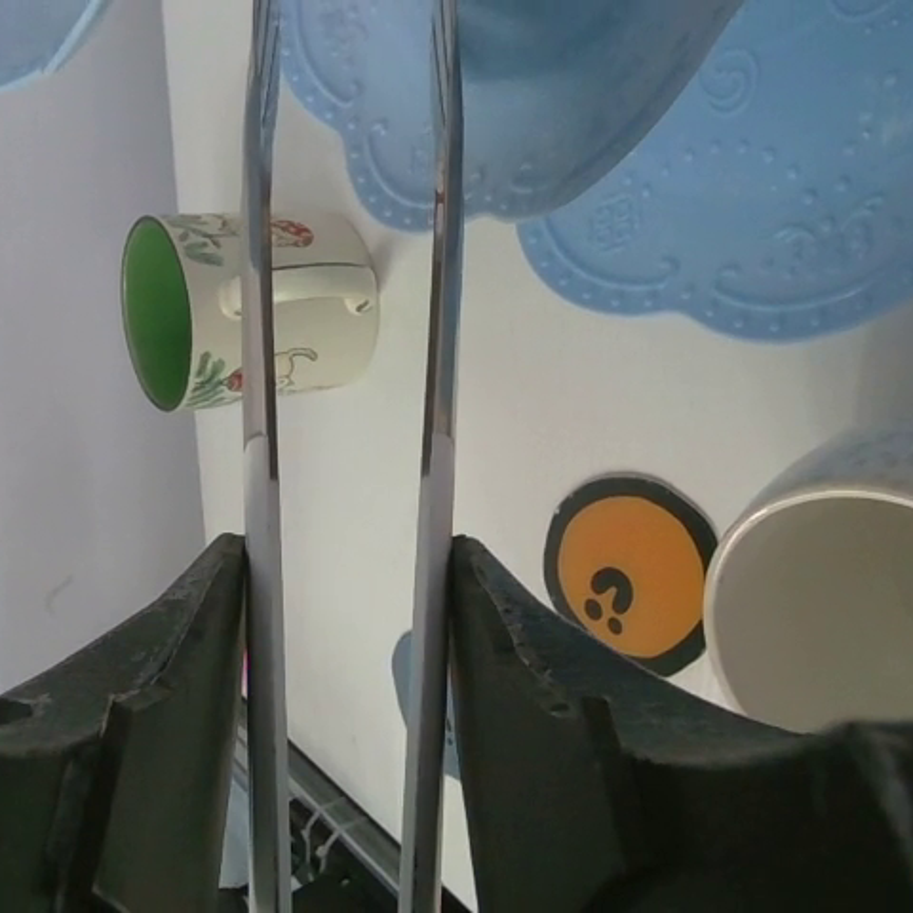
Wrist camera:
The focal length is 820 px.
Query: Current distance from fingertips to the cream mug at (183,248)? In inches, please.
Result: 11.1
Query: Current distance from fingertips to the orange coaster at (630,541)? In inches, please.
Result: 8.3
